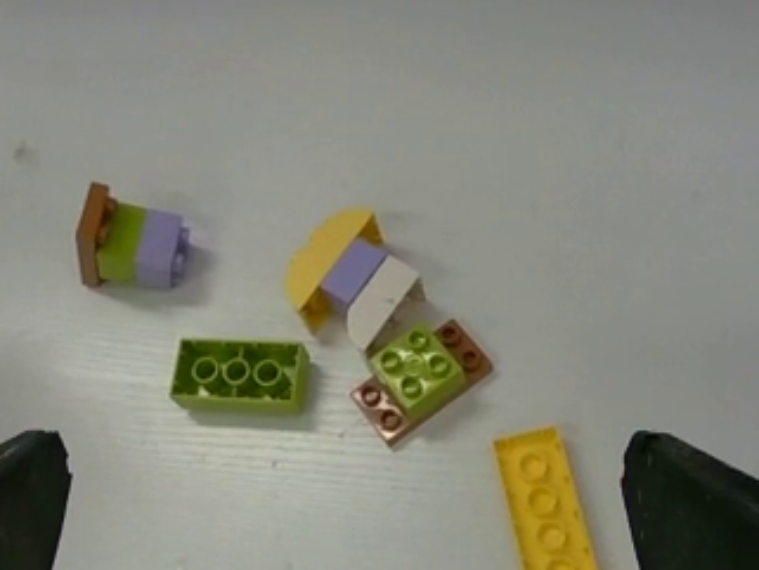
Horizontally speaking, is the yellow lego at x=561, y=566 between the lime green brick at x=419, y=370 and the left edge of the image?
no
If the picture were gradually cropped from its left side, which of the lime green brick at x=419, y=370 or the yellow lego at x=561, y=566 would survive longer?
the yellow lego
